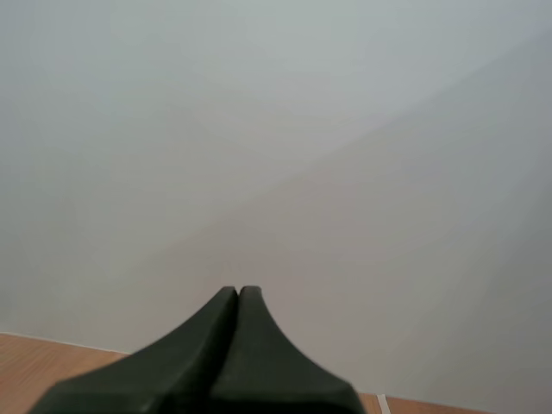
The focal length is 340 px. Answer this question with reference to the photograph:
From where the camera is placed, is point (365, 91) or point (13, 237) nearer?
point (365, 91)

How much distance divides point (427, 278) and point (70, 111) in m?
0.543

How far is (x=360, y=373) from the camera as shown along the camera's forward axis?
0.494 metres

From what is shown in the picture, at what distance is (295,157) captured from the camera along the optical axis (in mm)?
446

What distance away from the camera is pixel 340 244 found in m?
0.464

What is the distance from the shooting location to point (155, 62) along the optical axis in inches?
17.03

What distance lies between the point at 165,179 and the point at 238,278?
0.173 m

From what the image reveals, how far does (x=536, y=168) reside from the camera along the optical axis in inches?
16.95

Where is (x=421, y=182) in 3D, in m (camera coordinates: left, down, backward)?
(-0.188, -0.037, -0.442)

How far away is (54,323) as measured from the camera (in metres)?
0.513

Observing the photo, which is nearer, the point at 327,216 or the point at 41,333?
the point at 327,216

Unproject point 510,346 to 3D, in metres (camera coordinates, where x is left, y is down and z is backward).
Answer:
(-0.329, 0.194, -0.472)

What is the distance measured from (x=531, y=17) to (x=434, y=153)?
189 mm

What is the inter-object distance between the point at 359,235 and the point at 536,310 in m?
0.269

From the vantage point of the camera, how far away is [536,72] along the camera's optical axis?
409 millimetres

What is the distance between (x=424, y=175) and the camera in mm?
440

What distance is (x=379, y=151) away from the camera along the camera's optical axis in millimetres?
438

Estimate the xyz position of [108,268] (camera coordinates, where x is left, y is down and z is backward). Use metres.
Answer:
(0.254, 0.087, -0.492)

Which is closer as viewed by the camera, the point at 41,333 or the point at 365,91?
the point at 365,91

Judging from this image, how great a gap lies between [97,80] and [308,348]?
1.563ft

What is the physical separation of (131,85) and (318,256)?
34.2 centimetres
